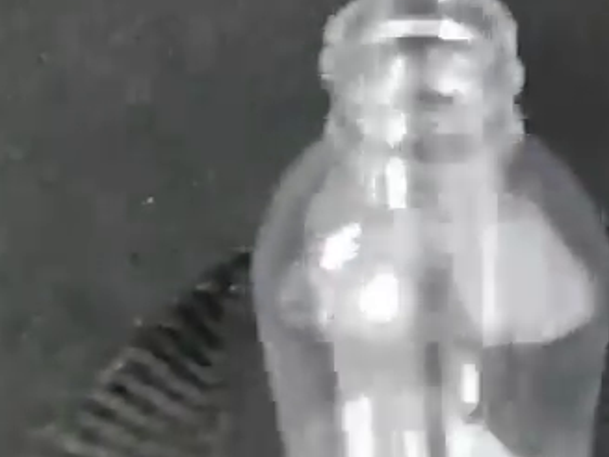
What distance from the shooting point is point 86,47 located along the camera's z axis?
0.123m

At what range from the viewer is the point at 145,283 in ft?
0.472

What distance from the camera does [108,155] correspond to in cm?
13.2

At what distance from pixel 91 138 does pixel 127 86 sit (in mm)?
11

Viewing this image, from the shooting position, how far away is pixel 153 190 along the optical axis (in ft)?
0.440

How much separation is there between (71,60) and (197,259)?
1.47 inches

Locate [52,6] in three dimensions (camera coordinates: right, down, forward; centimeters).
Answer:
(-3.5, -3.1, 12.0)

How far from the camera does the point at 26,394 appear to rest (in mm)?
159

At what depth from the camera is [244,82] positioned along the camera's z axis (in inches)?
4.85

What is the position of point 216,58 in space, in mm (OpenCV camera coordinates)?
(-13, -24, 122)

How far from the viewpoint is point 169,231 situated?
0.452 ft

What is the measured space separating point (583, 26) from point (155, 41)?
0.200 ft

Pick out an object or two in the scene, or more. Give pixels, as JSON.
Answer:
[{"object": "clear uncapped bottle", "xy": [431, 333]}]

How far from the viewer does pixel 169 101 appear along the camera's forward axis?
0.413 feet
